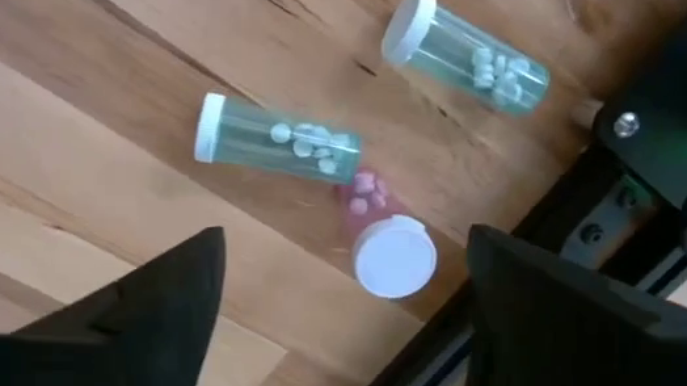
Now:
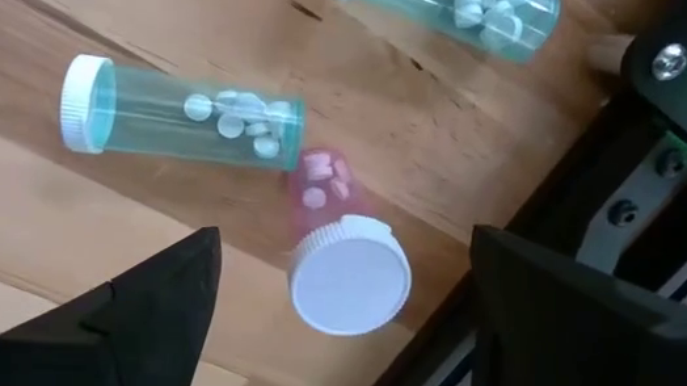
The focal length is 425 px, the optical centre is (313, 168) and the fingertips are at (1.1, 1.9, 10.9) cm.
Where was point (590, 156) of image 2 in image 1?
[570, 189]
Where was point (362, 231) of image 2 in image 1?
[405, 226]
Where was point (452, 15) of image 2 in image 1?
[472, 79]
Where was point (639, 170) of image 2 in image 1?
[604, 201]
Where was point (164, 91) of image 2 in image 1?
[260, 120]
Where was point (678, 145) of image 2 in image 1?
[632, 185]
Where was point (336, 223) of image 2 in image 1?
[388, 219]
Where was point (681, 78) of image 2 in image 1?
[634, 136]
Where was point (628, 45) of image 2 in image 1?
[598, 110]
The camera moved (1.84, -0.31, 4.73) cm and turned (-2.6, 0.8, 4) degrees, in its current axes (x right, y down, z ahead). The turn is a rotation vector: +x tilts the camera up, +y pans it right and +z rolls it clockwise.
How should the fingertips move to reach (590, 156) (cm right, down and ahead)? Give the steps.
Match in image 1: (570, 189)
Lens distortion: small
Corrected for the turn = (570, 189) rotated by (2.6, -0.8, -4) degrees = (562, 152)
Parallax in x = 562 - 590 = -28 px
Pixels from centre = 562 - 313 = 249 px
Depth = (focal length · move right - pixels from centre · move ahead) / parallax = (425 · 1.84 - 249 · 4.73) / (-28) = (782 - 1177.77) / (-28) = -395.77 / (-28) = 14.1 cm
Right of the camera = (x - centre x) · depth / focal length = (590 - 313) · 14.1 / 425 = 9.2 cm
Down from the camera = (y - centre y) · depth / focal length = (156 - 168) · 14.1 / 425 = -0.4 cm
Offset = (right, down, depth) - fingertips = (9.2, -0.4, 14.1) - (1.1, 1.9, 10.9) = (8.1, -2.3, 3.2) cm
Between the fingers? no
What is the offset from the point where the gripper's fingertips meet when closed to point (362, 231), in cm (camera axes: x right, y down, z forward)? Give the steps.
Match in image 1: (405, 226)
Lens distortion: small
Corrected for the turn = (405, 226) rotated by (2.6, -0.8, -4) degrees = (402, 200)
Parallax in x = 402 - 362 = 40 px
Pixels from centre = 402 - 313 = 89 px
Depth = (focal length · move right - pixels from centre · move ahead) / parallax = (425 · 1.84 - 89 · 4.73) / 40 = (782 - 420.97) / 40 = 361.03 / 40 = 9.0 cm
Right of the camera = (x - centre x) · depth / focal length = (362 - 313) · 9.0 / 425 = 1.0 cm
Down from the camera = (y - centre y) · depth / focal length = (231 - 168) · 9.0 / 425 = 1.3 cm
Offset = (right, down, depth) - fingertips = (1.0, 1.3, 9.0) - (1.1, 1.9, 10.9) = (-0.1, -0.6, -1.9) cm
Between the fingers? maybe
